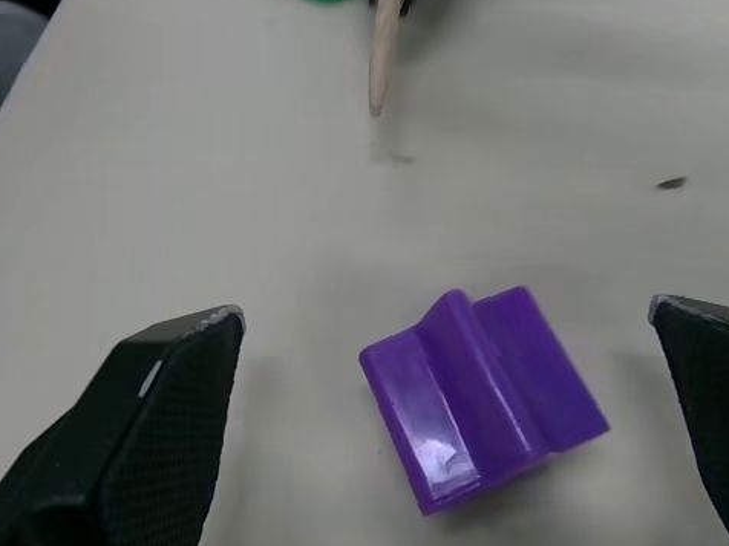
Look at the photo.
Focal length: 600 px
what depth is pixel (x=106, y=425) at
Answer in millimetres. Digits only.
64

what depth is pixel (x=447, y=299) at
Answer in millimetres. Digits only.
97

what depth is pixel (x=25, y=83) at
Answer in millimetres. Digits only.
166

what depth is pixel (x=383, y=470) at
Answer in millimetres. Digits only.
107

what depth is pixel (x=356, y=412) at
Answer in millimetres. Digits only.
111

